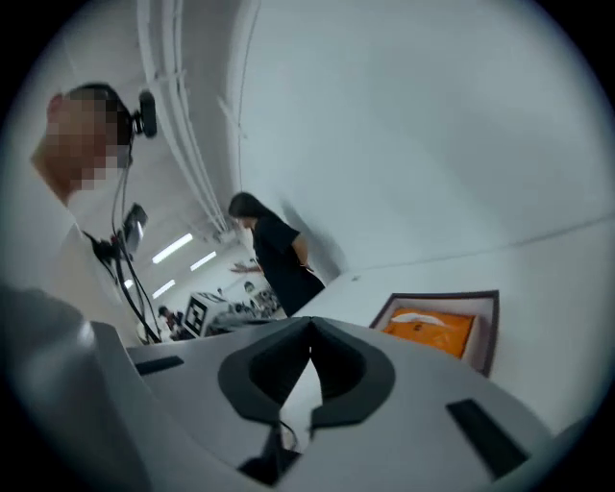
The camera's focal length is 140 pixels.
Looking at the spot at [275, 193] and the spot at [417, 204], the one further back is the spot at [275, 193].
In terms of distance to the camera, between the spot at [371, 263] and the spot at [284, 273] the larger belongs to the spot at [284, 273].
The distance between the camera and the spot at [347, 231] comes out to 0.675 m.
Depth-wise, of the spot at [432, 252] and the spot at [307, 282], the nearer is the spot at [432, 252].
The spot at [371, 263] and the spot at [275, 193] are 0.796 m apart.
